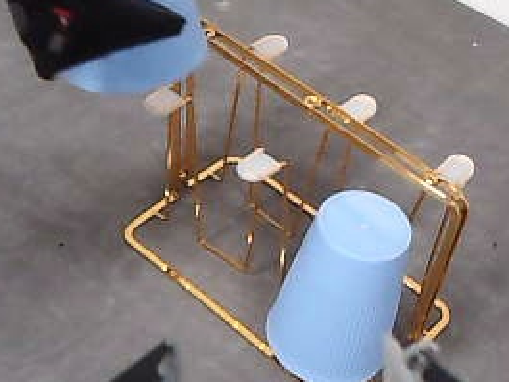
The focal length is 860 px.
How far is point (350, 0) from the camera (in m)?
0.89
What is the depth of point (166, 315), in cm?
60.4
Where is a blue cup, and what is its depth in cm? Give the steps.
Location: (333, 313)
Edges: (286, 273), (398, 303)
Span in pixels = √((398 − 286)² + (303 − 273)²) = 116 px
True span ≈ 6.8 cm
Distance from the camera = focal length × true span ÷ span in pixels = 860 × 6.8 ÷ 116 = 50.4 cm
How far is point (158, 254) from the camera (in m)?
0.64
